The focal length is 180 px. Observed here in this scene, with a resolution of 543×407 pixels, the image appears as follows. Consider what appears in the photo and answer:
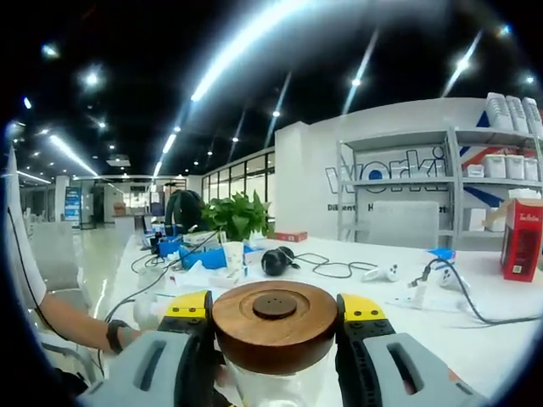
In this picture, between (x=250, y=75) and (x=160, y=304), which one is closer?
(x=160, y=304)

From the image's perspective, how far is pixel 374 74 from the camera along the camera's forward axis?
1.65 m

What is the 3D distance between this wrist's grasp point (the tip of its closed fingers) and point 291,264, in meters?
0.55

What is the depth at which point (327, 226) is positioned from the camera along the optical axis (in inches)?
115.56

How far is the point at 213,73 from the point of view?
1552mm

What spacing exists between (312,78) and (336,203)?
1.98 metres

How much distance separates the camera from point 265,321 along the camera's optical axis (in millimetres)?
79

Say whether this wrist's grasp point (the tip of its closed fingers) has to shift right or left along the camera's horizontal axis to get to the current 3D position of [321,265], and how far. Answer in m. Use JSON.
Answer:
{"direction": "right", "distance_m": 0.146}

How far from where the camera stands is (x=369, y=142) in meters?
2.03

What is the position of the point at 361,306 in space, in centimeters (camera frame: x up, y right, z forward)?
(-5.2, 4.4, 8.0)

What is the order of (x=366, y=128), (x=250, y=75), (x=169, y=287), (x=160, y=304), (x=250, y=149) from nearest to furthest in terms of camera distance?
(x=160, y=304) < (x=169, y=287) < (x=250, y=75) < (x=366, y=128) < (x=250, y=149)

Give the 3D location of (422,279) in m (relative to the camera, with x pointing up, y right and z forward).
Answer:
(-0.158, 0.320, 0.289)

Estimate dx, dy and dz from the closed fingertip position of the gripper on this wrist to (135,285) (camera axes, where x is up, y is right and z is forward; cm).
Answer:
(-17.8, -45.5, 25.5)

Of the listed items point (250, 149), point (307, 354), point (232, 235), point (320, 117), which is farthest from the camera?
point (250, 149)

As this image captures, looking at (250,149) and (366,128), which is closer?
(366,128)

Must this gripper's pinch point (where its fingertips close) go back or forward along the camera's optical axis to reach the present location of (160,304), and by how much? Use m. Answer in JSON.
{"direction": "forward", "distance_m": 0.032}

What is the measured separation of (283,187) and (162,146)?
3.28 m

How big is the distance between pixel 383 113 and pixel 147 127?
432.5cm

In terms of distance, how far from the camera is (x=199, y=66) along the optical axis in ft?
5.15

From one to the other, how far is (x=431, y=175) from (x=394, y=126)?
889 millimetres

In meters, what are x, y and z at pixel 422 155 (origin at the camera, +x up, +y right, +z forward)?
(0.716, 1.894, 1.789)

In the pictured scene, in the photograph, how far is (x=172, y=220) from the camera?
102.9 centimetres

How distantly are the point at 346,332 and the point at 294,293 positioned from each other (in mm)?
49

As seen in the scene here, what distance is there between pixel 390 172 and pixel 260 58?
229.3 centimetres

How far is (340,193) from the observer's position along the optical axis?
2133 mm

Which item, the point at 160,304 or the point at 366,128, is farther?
the point at 366,128

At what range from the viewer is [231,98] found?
2.47 m
